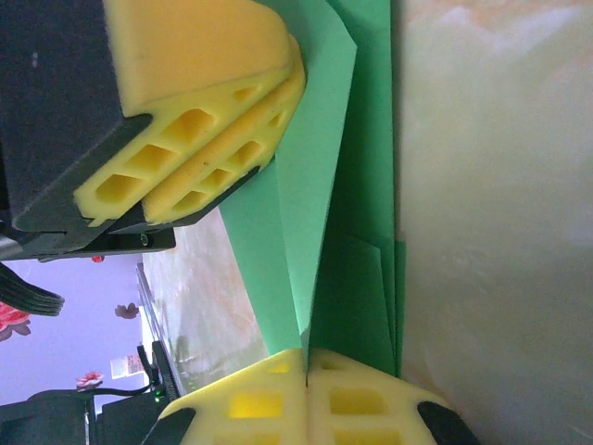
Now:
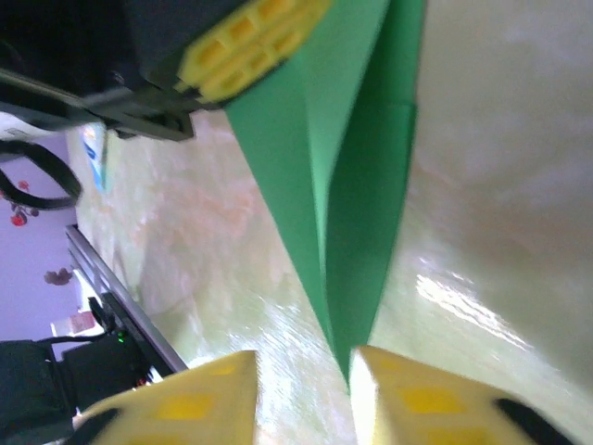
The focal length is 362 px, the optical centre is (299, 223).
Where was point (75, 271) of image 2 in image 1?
[140, 307]
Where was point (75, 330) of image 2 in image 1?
[130, 370]
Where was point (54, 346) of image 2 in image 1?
[96, 398]
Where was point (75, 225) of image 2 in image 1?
[142, 266]
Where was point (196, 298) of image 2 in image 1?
hidden
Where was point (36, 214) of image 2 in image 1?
[112, 253]
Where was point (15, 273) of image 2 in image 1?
[90, 305]
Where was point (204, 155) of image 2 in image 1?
[219, 246]
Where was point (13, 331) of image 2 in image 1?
[84, 358]
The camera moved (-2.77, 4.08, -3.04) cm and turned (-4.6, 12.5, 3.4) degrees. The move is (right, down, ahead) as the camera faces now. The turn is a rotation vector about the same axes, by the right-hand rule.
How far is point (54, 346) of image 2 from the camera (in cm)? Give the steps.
Match in image 1: (96, 398)
Lens distortion: small
With the camera's turn undone = (96, 398) rotated by (4.6, -12.5, -3.4) degrees = (-1, 403)
Shift in y = 403 − 346 = 57 px
Pixels from centre = 403 − 223 = 180 px
Depth = (focal length × move down − pixels from centre × move ahead) ÷ shift = (362 × 4.08 − 180 × (-3.04)) ÷ 57 = (1476.96 − (-547.2)) ÷ 57 = 2024.16 ÷ 57 = 35.5 cm
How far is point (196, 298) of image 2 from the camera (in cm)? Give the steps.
Match in image 1: hidden, so can't triangulate
Depth ≈ 25.4 cm
